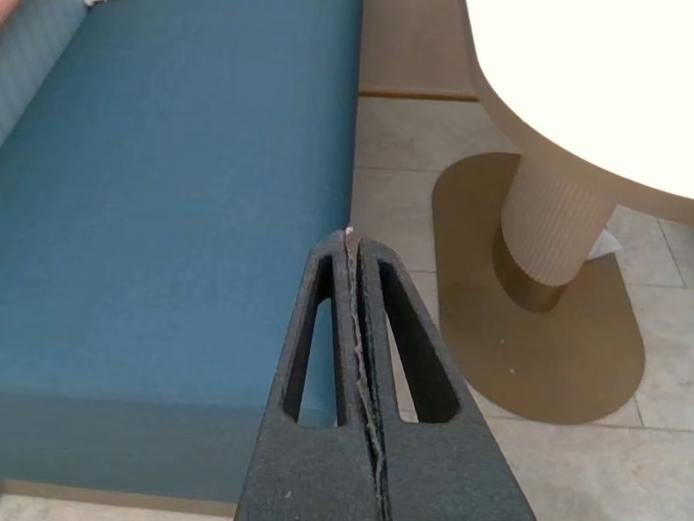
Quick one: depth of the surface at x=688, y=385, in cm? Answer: About 112.5 centimetres
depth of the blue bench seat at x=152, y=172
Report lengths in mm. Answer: About 717 millimetres
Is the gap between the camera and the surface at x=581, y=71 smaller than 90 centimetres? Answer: Yes
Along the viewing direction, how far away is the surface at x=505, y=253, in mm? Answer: About 1162 millimetres
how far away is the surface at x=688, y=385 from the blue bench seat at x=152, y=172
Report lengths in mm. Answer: About 1033 millimetres
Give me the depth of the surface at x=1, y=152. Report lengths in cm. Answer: About 73.7 centimetres
